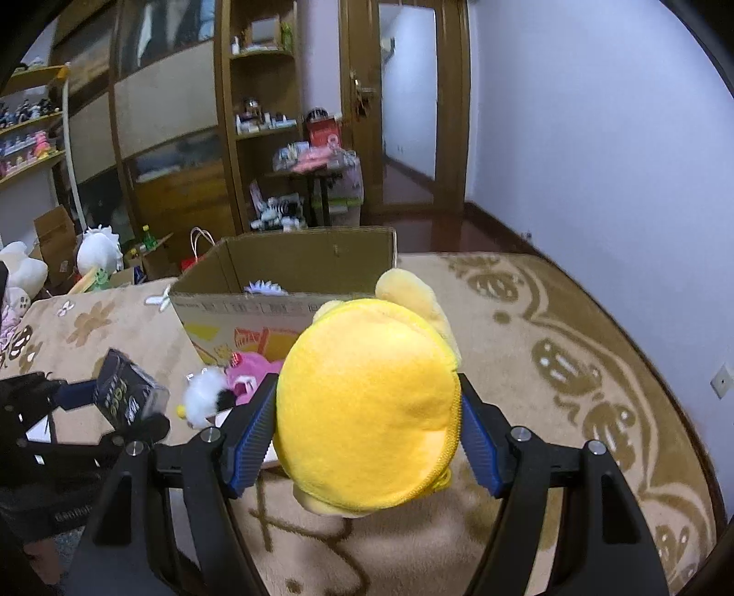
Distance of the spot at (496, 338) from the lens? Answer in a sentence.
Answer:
The depth is 320 mm.
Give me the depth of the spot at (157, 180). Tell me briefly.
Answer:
1141 mm from the camera.
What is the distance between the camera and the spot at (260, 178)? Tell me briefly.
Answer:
Roughly 1390 mm from the viewpoint.
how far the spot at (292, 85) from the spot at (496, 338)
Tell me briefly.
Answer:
~1547 mm
